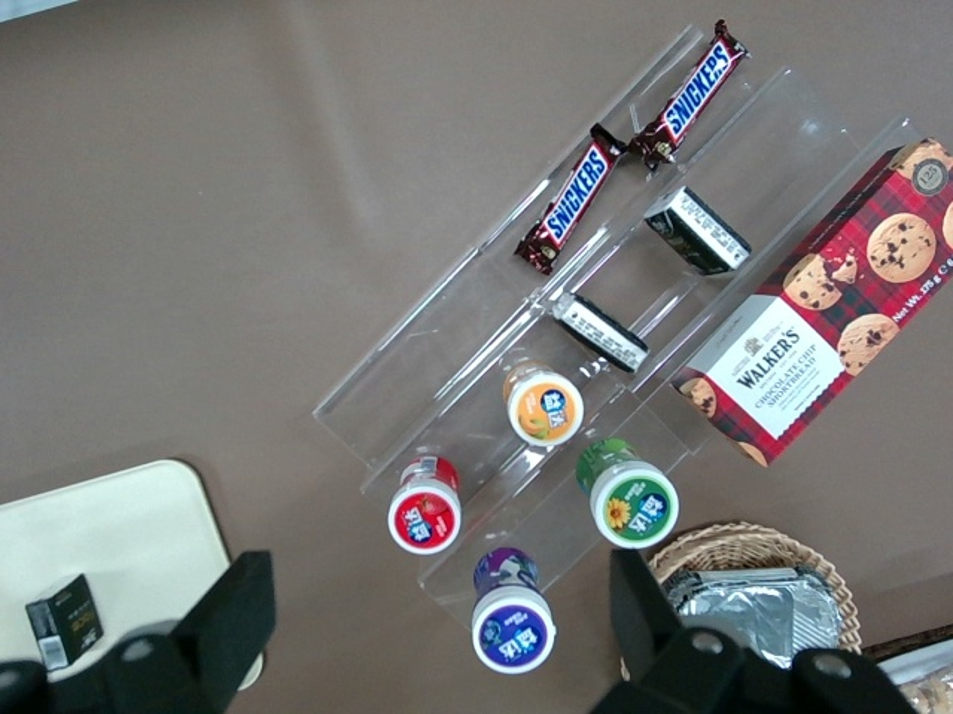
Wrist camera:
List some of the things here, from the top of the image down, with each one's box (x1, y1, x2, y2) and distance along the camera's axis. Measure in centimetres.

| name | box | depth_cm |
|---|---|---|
| chocolate bar | [628, 19, 749, 171] | 50.4 |
| clear plastic organizer tray | [314, 25, 767, 477] | 57.3 |
| clear plastic organizer tray | [317, 70, 856, 522] | 56.9 |
| clear plastic organizer tray | [420, 115, 922, 626] | 59.2 |
| chocolate bar | [515, 123, 627, 275] | 51.4 |
| small black box | [645, 186, 750, 275] | 43.2 |
| chocolate bar | [552, 293, 649, 373] | 44.6 |
| wicker basket | [649, 522, 861, 653] | 57.9 |

